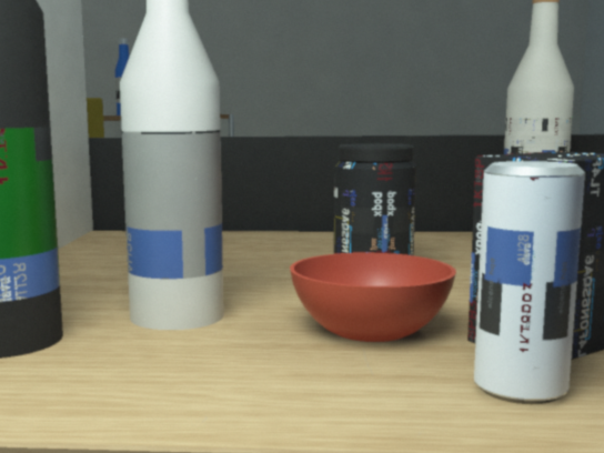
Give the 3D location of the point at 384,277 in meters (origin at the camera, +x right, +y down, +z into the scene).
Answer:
(0.067, 0.041, 0.623)

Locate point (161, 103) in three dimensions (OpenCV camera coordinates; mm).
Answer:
(-102, -89, 550)

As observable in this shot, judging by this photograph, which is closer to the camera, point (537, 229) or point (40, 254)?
point (537, 229)

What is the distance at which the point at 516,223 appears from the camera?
0.423 metres

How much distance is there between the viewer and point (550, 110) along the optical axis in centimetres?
92.8

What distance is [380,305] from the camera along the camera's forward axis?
516 millimetres

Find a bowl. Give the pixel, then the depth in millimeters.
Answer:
(372, 304), 515 millimeters

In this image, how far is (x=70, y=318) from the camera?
0.607 m

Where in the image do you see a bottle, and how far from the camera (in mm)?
(171,153), 556 mm

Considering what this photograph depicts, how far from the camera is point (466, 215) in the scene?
1048 mm

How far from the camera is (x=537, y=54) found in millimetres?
937

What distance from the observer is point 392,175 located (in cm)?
72.0

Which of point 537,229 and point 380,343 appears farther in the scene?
point 380,343

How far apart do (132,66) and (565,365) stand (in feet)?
1.175

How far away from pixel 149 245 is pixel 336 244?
0.238 metres

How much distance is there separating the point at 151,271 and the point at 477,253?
239 millimetres

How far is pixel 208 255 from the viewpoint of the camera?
582 millimetres

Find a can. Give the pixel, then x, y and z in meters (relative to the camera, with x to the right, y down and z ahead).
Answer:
(527, 280), at (0.123, 0.030, 0.425)

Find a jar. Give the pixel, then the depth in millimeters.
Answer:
[374, 199], 722 millimeters

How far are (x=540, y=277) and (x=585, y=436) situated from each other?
0.086 metres
